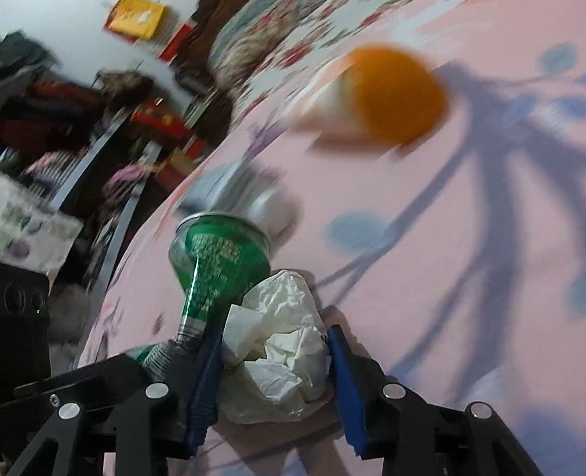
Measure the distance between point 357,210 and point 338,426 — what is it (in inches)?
4.40

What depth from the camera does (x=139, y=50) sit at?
1.812 metres

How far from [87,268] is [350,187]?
1.382 m

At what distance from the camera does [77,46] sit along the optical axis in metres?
1.602

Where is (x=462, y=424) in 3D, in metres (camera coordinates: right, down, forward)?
(0.049, 0.051, 0.062)

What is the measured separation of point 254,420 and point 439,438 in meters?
0.075

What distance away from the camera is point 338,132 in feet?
0.583

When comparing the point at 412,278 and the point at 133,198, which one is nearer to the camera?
the point at 412,278

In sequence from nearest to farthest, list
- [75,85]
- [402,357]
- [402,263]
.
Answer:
[402,357] → [402,263] → [75,85]

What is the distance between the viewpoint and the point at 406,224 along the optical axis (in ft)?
0.447

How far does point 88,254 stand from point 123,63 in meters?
1.675

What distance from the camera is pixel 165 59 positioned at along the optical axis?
1910 mm

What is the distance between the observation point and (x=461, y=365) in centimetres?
8.6

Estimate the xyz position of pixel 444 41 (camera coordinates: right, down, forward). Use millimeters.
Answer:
(129, -168, 189)

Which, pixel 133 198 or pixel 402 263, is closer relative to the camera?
pixel 402 263

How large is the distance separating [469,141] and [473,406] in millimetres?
123

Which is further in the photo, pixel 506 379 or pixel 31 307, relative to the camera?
pixel 31 307

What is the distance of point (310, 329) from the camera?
4.31 inches

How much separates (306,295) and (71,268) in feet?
4.620

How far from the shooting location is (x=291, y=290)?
12.4 centimetres

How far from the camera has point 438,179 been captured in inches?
5.29

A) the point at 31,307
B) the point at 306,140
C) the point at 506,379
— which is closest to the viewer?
the point at 506,379

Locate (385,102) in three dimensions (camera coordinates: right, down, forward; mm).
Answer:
(49, -72, 143)
